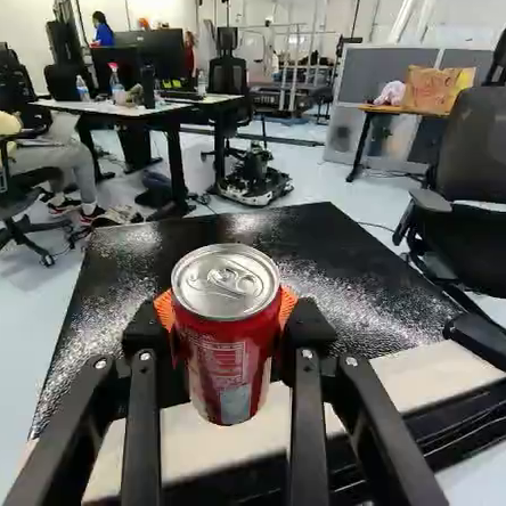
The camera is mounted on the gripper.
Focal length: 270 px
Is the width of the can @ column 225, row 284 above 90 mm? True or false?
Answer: false
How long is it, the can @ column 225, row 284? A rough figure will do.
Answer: about 107 mm
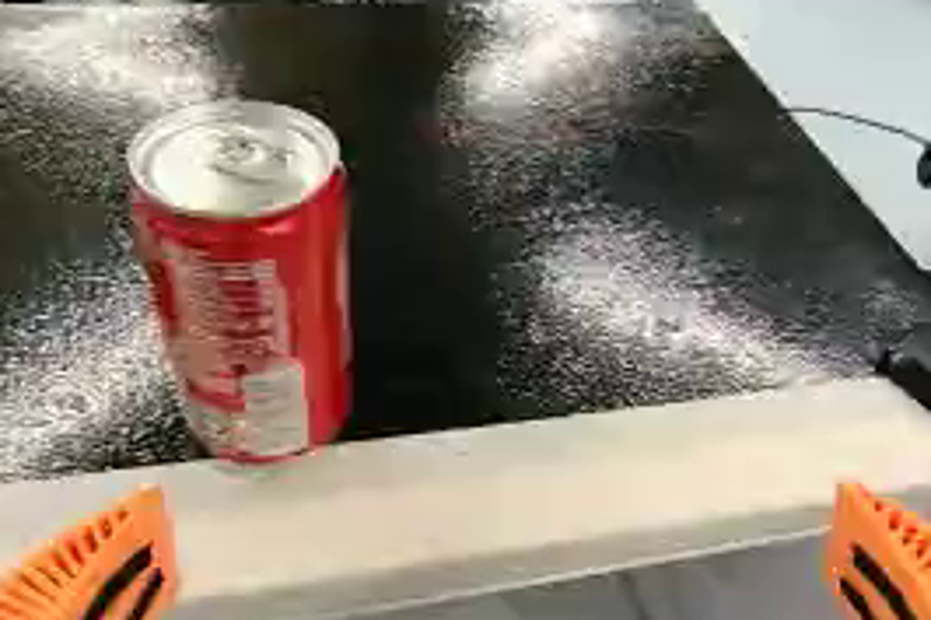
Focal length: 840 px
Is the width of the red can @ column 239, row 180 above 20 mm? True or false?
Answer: true
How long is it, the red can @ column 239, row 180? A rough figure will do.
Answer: about 107 mm
